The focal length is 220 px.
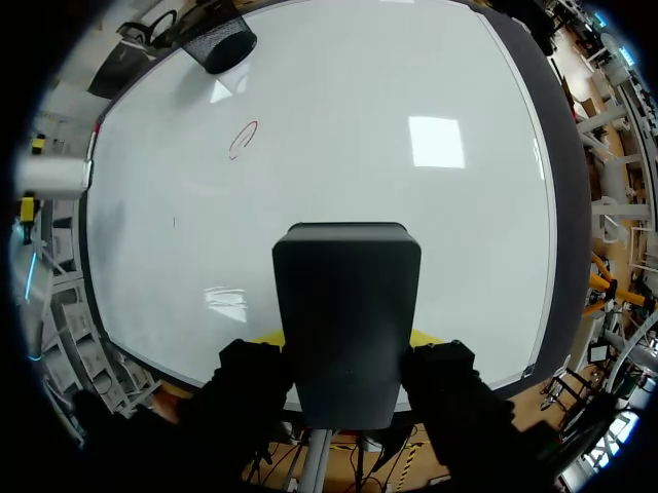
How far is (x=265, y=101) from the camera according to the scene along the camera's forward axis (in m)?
0.178

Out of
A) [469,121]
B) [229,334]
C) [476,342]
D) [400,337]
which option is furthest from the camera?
[229,334]

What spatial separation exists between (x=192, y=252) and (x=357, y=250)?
0.219 meters

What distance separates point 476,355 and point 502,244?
125 millimetres

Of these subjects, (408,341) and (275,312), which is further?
(275,312)

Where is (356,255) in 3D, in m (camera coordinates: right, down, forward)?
(0.004, 0.002, 0.067)

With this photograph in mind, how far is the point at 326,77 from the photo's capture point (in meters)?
0.170

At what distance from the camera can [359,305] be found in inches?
2.78

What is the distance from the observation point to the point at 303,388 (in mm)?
82

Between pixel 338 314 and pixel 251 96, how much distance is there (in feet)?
0.779

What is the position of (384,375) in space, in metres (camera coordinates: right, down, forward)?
(0.018, 0.054, 0.079)

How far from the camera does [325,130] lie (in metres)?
0.177

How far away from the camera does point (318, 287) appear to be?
0.069m

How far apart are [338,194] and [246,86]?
0.569ft

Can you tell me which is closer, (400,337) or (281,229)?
(400,337)

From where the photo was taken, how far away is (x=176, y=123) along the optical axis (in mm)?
188

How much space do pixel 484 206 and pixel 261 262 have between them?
0.219 m

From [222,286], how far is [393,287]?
19.7cm

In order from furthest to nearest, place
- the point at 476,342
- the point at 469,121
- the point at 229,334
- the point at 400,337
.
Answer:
the point at 229,334
the point at 476,342
the point at 469,121
the point at 400,337

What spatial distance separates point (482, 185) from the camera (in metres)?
0.169

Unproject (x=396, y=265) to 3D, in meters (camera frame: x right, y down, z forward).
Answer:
(0.017, 0.006, 0.068)

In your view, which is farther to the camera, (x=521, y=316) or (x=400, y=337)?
(x=521, y=316)

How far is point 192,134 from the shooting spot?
7.38 inches
